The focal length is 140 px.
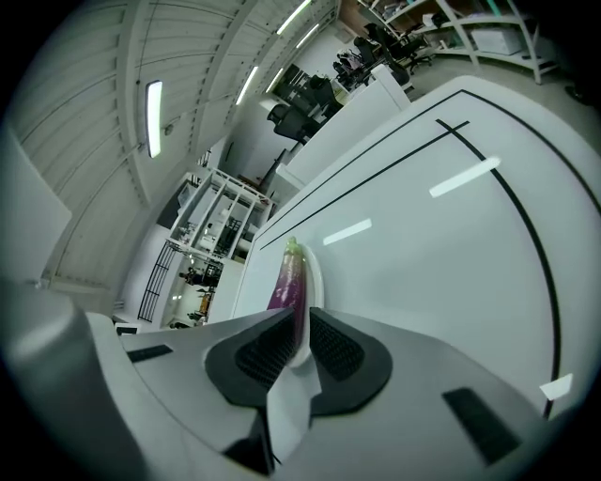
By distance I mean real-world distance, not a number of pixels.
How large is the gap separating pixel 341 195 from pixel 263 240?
0.317m

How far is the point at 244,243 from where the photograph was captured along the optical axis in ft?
9.751

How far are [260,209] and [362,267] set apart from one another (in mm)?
3969

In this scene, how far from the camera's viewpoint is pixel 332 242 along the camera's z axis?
0.175m

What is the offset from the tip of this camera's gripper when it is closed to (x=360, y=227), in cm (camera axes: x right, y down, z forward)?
(6.8, -6.5, 4.2)

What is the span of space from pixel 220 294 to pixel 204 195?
10.686 feet

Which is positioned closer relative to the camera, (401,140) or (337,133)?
(401,140)

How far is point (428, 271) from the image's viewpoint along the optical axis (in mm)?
79

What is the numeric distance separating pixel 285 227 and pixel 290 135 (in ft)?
5.850

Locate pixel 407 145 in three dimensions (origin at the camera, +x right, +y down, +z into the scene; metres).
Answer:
(0.122, -0.111, 0.127)

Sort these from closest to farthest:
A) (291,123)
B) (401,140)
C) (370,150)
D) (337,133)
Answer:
(401,140)
(370,150)
(337,133)
(291,123)

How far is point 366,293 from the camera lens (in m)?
0.112

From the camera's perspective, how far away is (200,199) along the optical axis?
2.777m

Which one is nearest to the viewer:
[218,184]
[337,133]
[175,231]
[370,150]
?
[370,150]

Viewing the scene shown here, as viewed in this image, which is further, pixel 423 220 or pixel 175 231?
pixel 175 231

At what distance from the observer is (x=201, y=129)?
8.096 ft

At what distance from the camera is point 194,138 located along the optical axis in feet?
8.324

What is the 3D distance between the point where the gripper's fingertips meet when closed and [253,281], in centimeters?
30.7

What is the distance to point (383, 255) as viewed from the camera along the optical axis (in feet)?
0.373

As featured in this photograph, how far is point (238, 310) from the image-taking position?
15.01 inches

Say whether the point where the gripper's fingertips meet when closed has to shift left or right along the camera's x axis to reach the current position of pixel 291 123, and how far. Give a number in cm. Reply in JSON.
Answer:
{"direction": "left", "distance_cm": 13.7}

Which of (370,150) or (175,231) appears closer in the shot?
(370,150)

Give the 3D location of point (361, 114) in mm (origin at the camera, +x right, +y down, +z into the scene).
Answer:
(103, -225, 196)

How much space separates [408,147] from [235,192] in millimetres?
3845

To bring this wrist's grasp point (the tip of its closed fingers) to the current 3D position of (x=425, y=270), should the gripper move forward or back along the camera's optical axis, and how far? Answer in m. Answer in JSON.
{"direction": "back", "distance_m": 0.026}

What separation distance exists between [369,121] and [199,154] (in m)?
4.647

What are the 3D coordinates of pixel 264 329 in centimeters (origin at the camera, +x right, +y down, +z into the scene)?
(-2.2, 5.1, 7.0)
